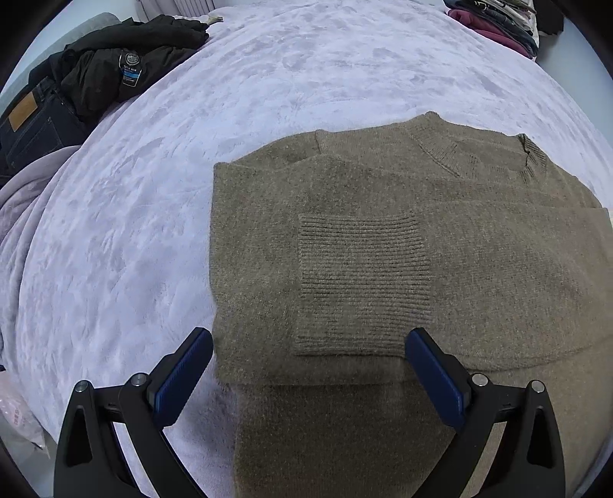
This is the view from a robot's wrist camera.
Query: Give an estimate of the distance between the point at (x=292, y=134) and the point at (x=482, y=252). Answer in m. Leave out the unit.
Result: 0.175
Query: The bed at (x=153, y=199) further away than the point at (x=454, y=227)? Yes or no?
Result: yes
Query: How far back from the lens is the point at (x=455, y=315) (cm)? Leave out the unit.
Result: 10.9
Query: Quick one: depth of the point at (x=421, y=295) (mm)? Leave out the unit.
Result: 117
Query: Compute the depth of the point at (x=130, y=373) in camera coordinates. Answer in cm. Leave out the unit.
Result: 12.7
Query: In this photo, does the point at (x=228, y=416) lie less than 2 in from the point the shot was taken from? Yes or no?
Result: no
